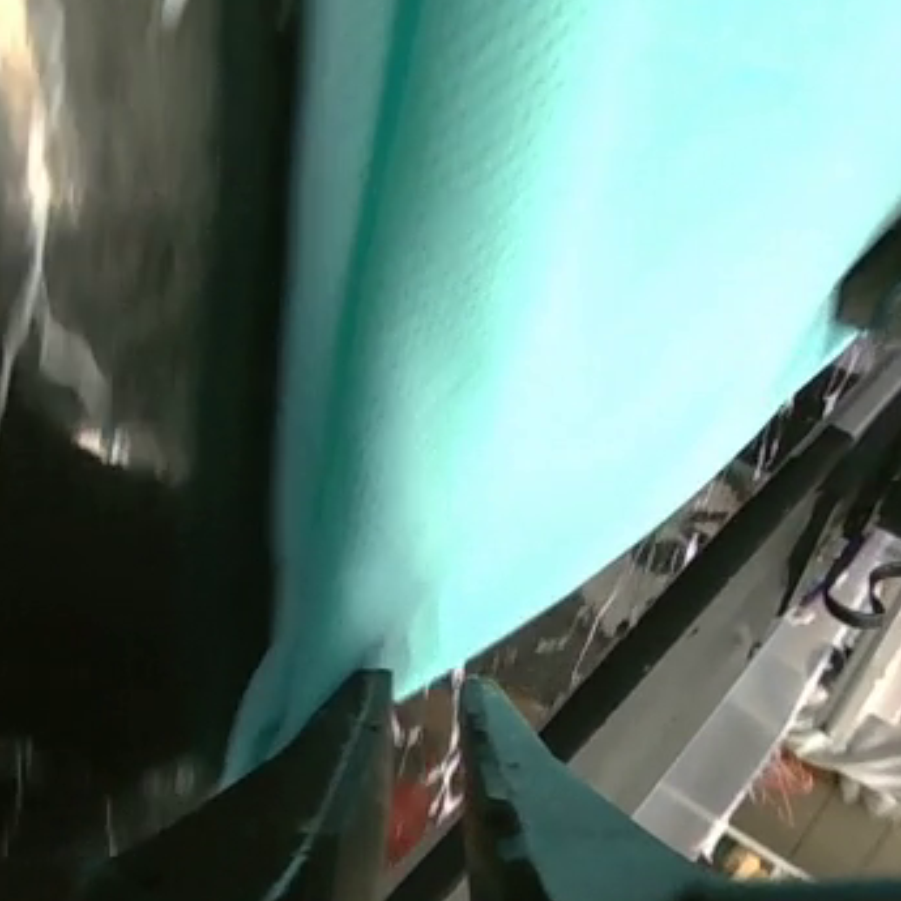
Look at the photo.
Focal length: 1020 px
[request] What forward advance puts the fingertips level with the teal cloth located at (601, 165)?
[A] 1.4 inches
[B] 2.6 inches
[reply] [A] 1.4 inches
[request] With a tolerance of 1 inch, is the gripper pointed at the teal cloth?
[A] No
[B] Yes
[reply] [A] No
